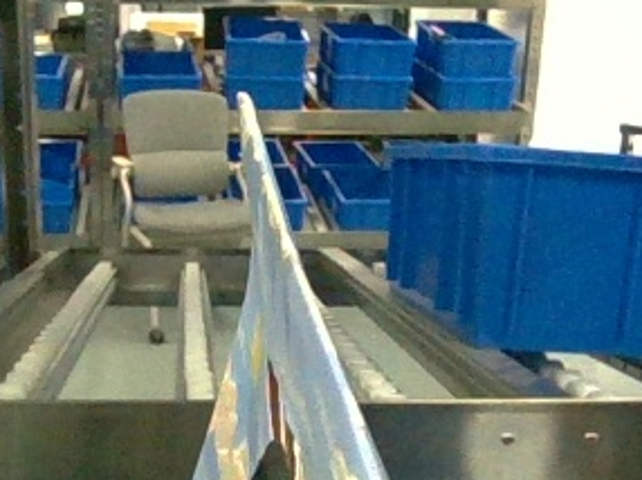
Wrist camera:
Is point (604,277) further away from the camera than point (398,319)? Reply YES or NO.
NO

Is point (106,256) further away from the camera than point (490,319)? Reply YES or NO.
YES

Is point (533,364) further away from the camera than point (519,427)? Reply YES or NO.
YES

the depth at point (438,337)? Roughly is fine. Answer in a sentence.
Seen from the camera, point (438,337) lies at a depth of 84cm.

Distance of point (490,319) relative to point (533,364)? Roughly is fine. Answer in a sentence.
Measured point to point, point (533,364) and point (490,319) are 6cm apart.

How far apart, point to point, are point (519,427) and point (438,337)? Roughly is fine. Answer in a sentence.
The Euclidean distance from point (519,427) to point (438,337) measures 22cm.

